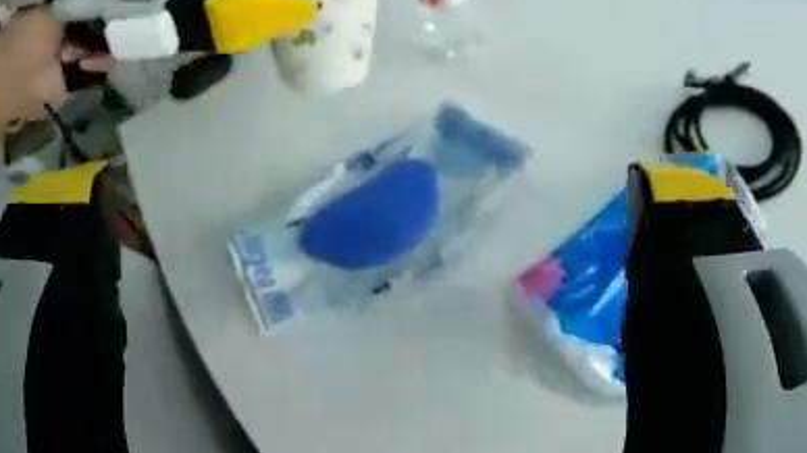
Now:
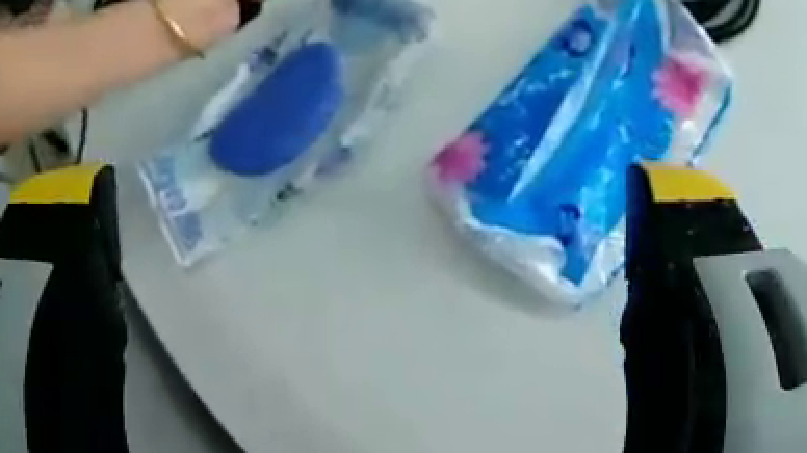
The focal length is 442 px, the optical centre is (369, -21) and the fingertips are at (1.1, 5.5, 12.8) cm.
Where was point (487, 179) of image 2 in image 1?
[564, 299]
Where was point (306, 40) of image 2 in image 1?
[407, 154]
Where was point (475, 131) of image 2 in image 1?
[556, 257]
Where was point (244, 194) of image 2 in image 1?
[335, 283]
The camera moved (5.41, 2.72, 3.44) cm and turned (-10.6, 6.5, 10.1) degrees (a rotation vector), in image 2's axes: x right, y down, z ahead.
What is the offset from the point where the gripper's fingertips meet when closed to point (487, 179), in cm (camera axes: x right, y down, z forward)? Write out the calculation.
In image 1: (564, 299)
Lens distortion: too large to triangulate
Estimated depth ≈ 16.5 cm
Right of the camera ≈ 4.9 cm
Down from the camera ≈ 8.3 cm
From the fingertips = (right, down, depth) - fingertips = (4.9, 8.3, 16.5) - (1.1, 5.5, 12.8) = (3.8, 2.8, 3.7) cm
Would closing now pinch that exact spot? no
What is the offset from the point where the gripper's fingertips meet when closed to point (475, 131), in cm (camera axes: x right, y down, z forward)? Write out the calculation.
In image 1: (556, 257)
Lens distortion: too large to triangulate
Estimated depth ≈ 20.3 cm
Right of the camera ≈ 5.2 cm
Down from the camera ≈ 7.5 cm
From the fingertips = (right, down, depth) - fingertips = (5.2, 7.5, 20.3) - (1.1, 5.5, 12.8) = (4.1, 2.0, 7.5) cm
Would closing now pinch that exact spot? no
